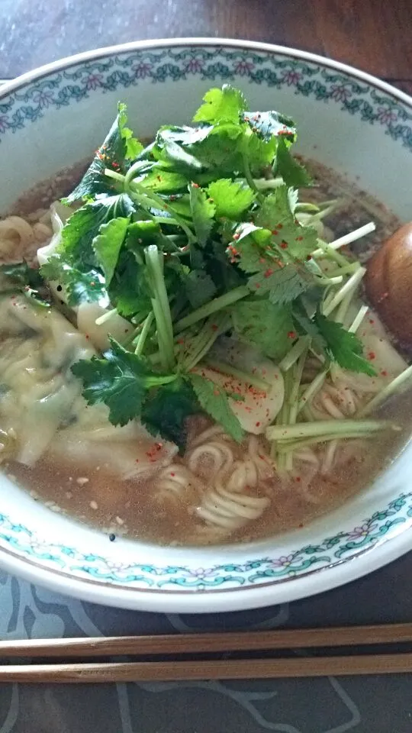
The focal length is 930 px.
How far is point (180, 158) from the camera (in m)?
0.40
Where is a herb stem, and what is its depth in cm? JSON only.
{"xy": [327, 428], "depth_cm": 43.5}
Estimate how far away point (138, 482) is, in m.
0.43
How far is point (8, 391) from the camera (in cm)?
44.2
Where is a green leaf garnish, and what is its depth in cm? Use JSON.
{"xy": [217, 405], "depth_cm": 40.0}
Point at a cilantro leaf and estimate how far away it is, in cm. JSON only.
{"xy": [117, 382], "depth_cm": 40.1}
